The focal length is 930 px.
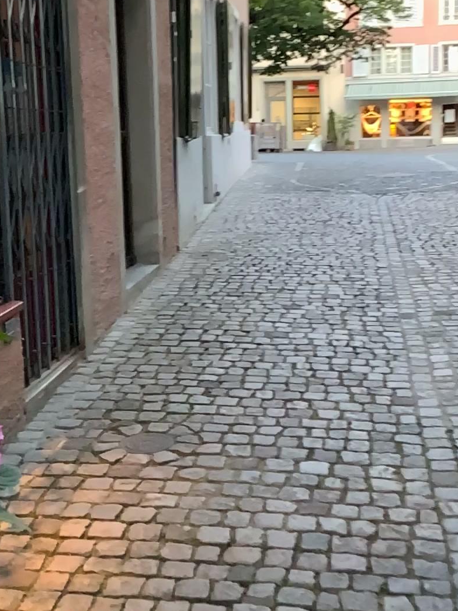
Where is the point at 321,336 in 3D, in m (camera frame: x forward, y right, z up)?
(4.71, 0.47, -0.15)

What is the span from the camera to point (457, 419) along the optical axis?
11.6 feet

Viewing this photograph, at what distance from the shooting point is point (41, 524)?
2758 millimetres

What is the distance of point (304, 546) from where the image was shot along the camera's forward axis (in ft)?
8.69

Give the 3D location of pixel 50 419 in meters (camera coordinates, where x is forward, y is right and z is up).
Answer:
(3.59, -0.68, -0.43)

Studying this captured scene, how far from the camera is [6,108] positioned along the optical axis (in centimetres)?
349

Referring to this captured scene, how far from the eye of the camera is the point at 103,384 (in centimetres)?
401

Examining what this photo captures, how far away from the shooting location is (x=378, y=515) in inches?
111

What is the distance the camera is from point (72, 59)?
13.6ft

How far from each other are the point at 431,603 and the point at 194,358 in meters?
2.19

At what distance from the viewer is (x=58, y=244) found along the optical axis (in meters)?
4.15

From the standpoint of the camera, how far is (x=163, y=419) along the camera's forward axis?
3.61 m

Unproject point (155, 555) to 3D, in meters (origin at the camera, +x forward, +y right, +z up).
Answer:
(2.60, -0.20, -0.68)
